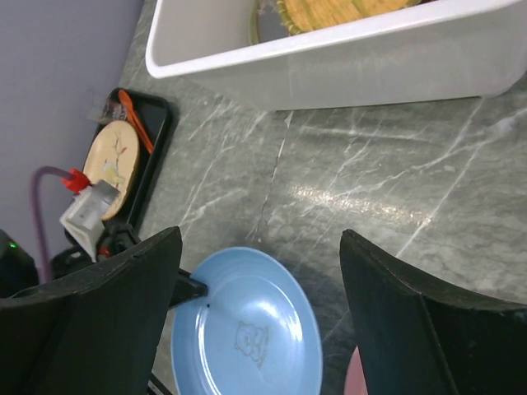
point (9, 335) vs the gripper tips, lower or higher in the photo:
Lower
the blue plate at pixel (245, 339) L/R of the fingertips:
Left
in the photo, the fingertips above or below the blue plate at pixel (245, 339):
Above
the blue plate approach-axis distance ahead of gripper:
22 mm
